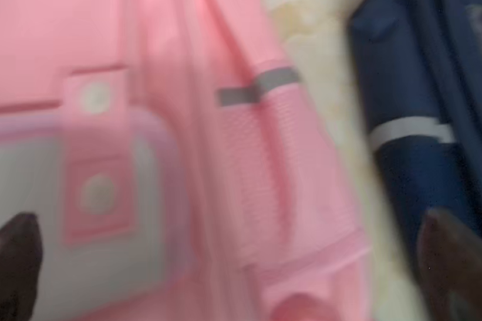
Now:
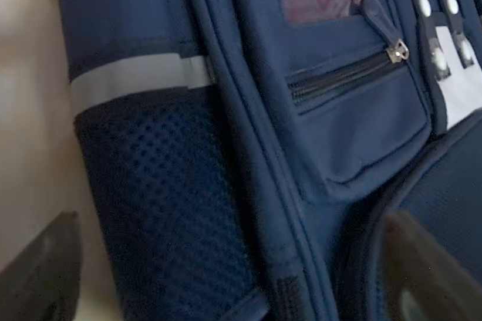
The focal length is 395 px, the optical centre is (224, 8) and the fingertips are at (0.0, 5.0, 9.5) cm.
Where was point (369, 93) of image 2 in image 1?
out of view
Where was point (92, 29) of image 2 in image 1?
[384, 102]
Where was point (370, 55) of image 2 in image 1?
out of view
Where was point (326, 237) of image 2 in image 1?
out of view
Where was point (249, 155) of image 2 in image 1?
out of view
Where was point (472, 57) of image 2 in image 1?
out of view
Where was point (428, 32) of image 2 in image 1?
out of view
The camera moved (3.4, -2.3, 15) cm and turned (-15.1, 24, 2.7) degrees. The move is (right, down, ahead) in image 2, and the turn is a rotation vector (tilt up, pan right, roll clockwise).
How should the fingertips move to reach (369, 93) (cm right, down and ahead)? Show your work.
Match in image 1: out of view, so can't triangulate
Depth ≈ 18.6 cm
Right of the camera ≈ 6.8 cm
Down from the camera ≈ 3.7 cm
From the fingertips = (right, down, depth) - fingertips = (6.8, 3.7, 18.6) - (0.0, 5.0, 9.5) = (6.8, -1.3, 9.1) cm
Between the fingers? no
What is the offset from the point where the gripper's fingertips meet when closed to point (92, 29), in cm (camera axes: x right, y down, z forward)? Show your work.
Match in image 1: (384, 102)
Lens distortion: small
With the camera's turn undone = (384, 102) rotated by (15.1, -24, -2.7) degrees = (210, -11)
Disparity in x = 210 - 92 = 118 px
Pixels from centre = 210 - 224 = -14 px
Depth = (focal length · move right - pixels from centre · move ahead) / disparity = (395 · 3.4 - (-14) · 15) / 118 = (1343 - (-210)) / 118 = 1553 / 118 = 13.2 cm
Right of the camera = (x - centre x) · depth / focal length = (92 - 224) · 13.2 / 395 = -4.4 cm
Down from the camera = (y - centre y) · depth / focal length = (29 - 8) · 13.2 / 395 = 0.7 cm
From the fingertips = (right, down, depth) - fingertips = (-4.4, 0.7, 13.2) - (0.0, 5.0, 9.5) = (-4.4, -4.3, 3.7) cm
Between the fingers? no
